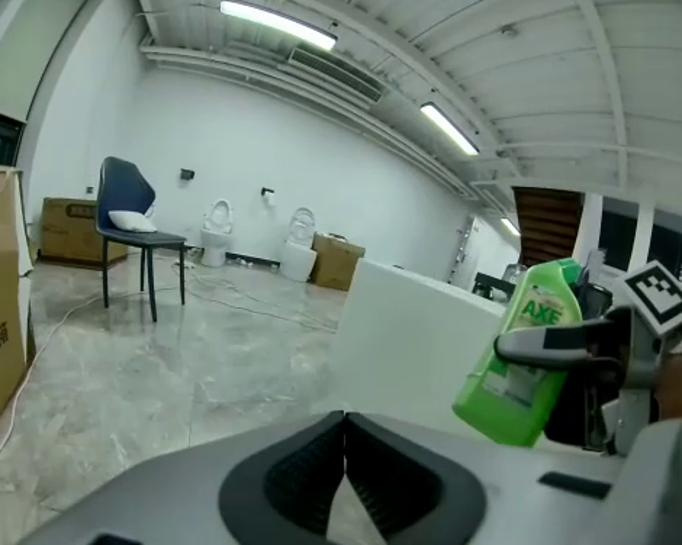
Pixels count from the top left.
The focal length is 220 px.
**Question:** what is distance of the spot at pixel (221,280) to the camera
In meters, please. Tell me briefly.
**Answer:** Depth: 2.03 metres.

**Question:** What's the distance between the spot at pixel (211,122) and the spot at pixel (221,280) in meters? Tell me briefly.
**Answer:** About 2.37 metres.

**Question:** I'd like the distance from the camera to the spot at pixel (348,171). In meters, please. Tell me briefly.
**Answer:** Estimated at 3.62 metres.

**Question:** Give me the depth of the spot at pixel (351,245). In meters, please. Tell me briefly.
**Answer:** The spot at pixel (351,245) sits about 3.05 metres away.

